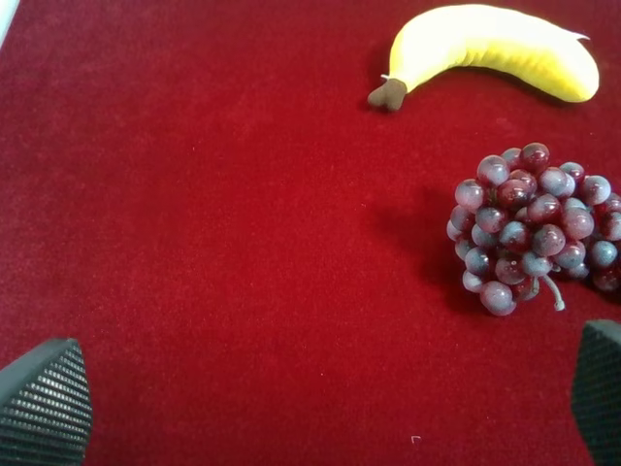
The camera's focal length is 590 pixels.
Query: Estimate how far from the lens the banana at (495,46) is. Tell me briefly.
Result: Maybe 48.6 centimetres.
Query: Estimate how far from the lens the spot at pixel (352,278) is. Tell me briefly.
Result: Maybe 40.1 centimetres.
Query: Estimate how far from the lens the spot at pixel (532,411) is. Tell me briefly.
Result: Maybe 35.4 centimetres.
